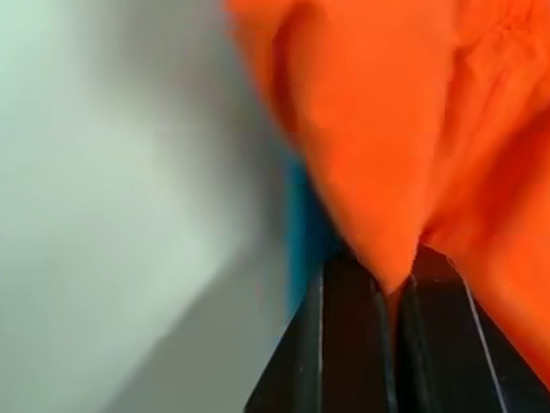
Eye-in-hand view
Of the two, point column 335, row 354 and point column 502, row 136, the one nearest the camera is point column 335, row 354.
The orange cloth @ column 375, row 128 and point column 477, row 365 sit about 3.6 cm from each other.
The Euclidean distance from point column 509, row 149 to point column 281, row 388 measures 6.6 cm.
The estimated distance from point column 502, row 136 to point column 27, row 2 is 7.8 cm.
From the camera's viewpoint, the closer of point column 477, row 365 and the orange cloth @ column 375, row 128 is point column 477, row 365.
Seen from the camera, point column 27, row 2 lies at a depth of 9.5 cm.
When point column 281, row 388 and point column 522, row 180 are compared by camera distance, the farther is point column 522, row 180.
